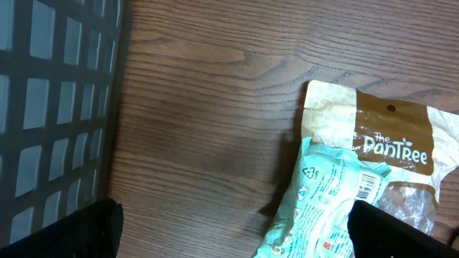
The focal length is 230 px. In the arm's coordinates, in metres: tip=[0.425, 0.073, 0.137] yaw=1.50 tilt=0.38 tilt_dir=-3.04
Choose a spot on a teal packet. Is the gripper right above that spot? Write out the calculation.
Teal packet: pixel (333, 180)
Where the gripper would land: (238, 151)
Error right in the picture ≈ 0.075 m
Error up in the picture ≈ -0.012 m
Picture right, in the arm's axes = (cos(yaw), sin(yaw)) = (cos(1.50), sin(1.50)) = (0.071, 0.997)
Picture up, in the arm's axes = (-sin(yaw), cos(yaw)) = (-0.997, 0.071)
Move = error right × picture right + error up × picture up = 0.075 × (0.071, 0.997) + (-0.012) × (-0.997, 0.071) = (0.017, 0.074) m
Goal = tip + move = (0.425, 0.073) + (0.017, 0.074) = (0.442, 0.147) m
Distance to move = √(0.017² + 0.074²) = 0.076 m
Lined up (within 0.02 m)? 0.076 ≥ 0.02, so no
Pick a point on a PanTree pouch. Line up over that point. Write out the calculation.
PanTree pouch: pixel (399, 132)
Where the gripper would land: (238, 151)
Error right in the picture ≈ 0.137 m
Error up in the picture ≈ 0.024 m
Picture right, in the arm's axes = (cos(yaw), sin(yaw)) = (cos(1.50), sin(1.50)) = (0.071, 0.997)
Picture up, in the arm's axes = (-sin(yaw), cos(yaw)) = (-0.997, 0.071)
Move = error right × picture right + error up × picture up = 0.137 × (0.071, 0.997) + 0.024 × (-0.997, 0.071) = (-0.014, 0.138) m
Goal = tip + move = (0.425, 0.073) + (-0.014, 0.138) = (0.411, 0.211) m
Distance to move = √((-0.014)² + 0.138²) = 0.139 m
Lined up before the move (within 0.02 m)? 0.139 ≥ 0.02, so no
